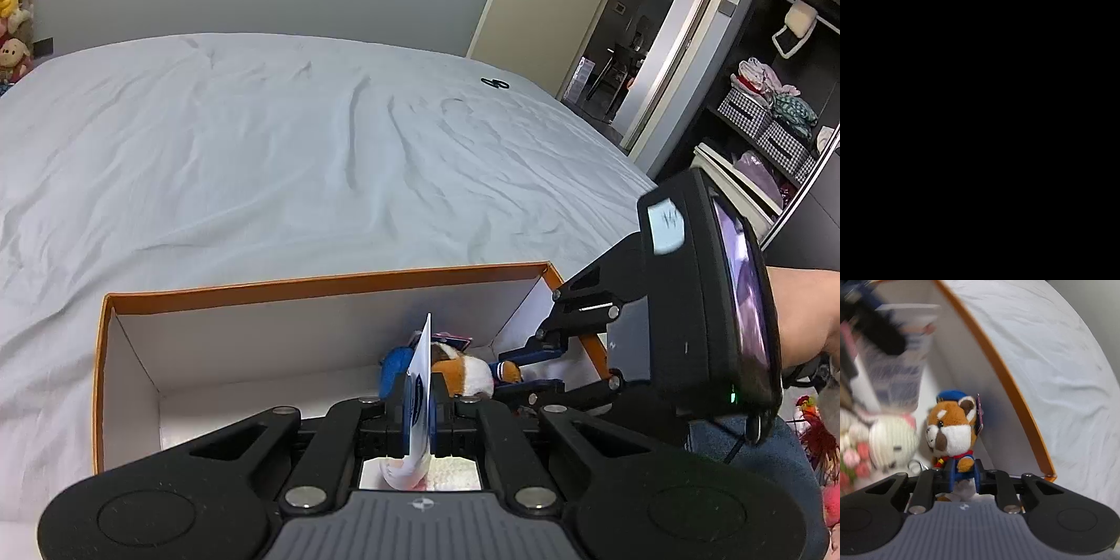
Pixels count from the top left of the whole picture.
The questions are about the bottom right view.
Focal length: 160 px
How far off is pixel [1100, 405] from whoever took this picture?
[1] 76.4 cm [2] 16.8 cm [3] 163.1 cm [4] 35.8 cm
[4] 35.8 cm
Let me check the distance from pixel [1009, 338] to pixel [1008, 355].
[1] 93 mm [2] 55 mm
[2] 55 mm
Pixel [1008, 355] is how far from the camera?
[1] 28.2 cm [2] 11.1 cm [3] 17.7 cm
[1] 28.2 cm
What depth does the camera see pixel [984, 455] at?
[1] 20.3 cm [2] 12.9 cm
[1] 20.3 cm
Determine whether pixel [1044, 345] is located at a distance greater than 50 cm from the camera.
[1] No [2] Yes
[1] No
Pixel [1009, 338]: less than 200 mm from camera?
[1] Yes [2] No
[2] No
